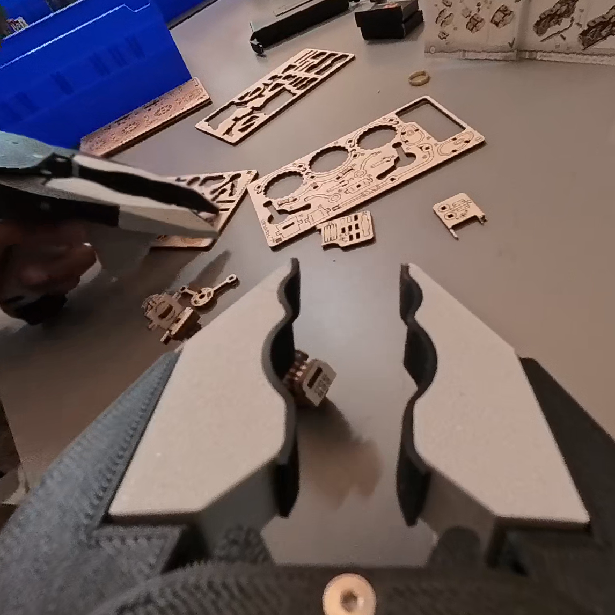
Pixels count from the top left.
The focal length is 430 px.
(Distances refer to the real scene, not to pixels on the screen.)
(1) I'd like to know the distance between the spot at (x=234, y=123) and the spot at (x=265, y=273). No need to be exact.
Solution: 9 in.
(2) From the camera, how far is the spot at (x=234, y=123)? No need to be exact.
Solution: 18 in.
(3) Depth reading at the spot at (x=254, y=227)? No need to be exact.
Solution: 13 in.
